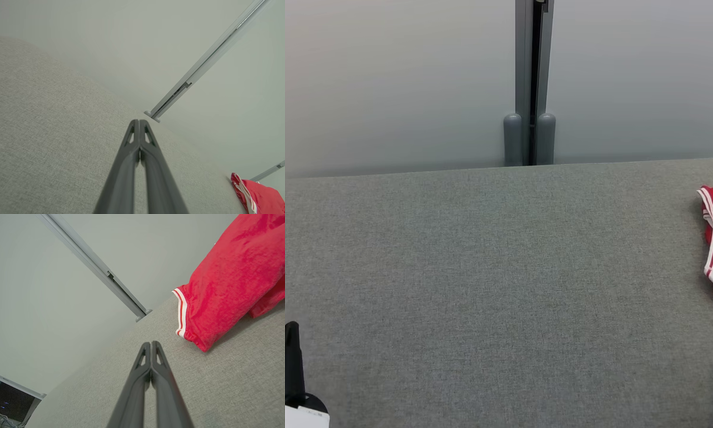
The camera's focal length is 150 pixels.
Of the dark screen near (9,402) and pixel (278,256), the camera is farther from the dark screen near (9,402).
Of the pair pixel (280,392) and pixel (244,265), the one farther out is pixel (244,265).
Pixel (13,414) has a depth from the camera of 1.550 m.
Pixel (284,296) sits 0.151 m from the camera.
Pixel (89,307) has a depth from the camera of 0.763 m.
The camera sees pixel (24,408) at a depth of 1.636 m.
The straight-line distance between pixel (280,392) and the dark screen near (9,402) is 2.305 m.
